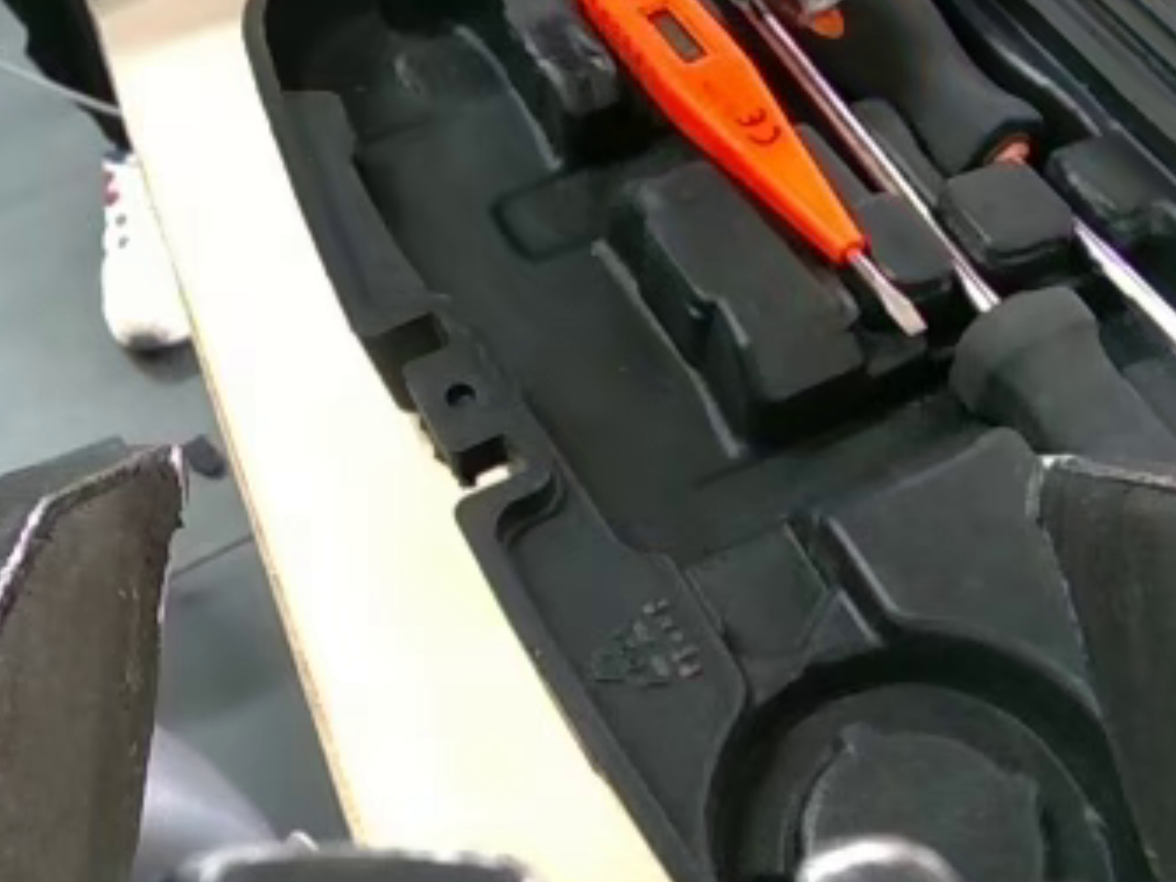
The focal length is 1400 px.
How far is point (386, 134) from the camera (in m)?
0.272
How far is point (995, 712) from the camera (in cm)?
18.6
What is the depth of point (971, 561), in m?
0.196
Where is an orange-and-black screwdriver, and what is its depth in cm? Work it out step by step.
Position in the image: (670, 40)
Opposite edges: (704, 152), (774, 95)
Size in pixels = √((774 - 704)² + (152 - 95)²) = 90 px
Real size ≈ 1.6 cm
Distance from the camera = focal length × real size / size in pixels = 1400 × 1.6 / 90 = 24.9 cm
